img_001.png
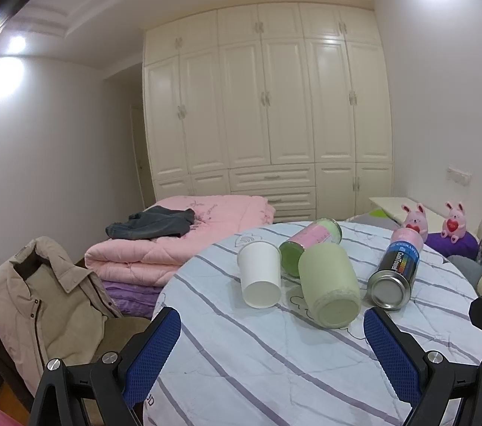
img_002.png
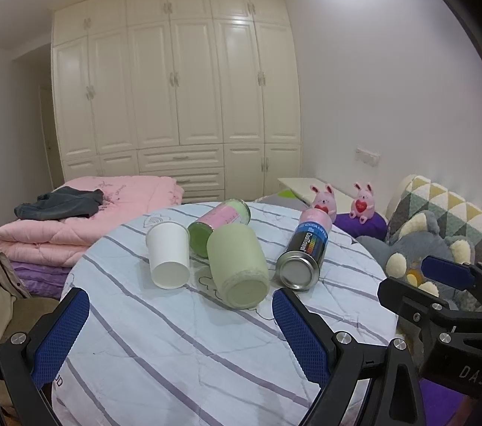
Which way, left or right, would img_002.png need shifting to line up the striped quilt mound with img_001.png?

right

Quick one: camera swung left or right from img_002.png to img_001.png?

left

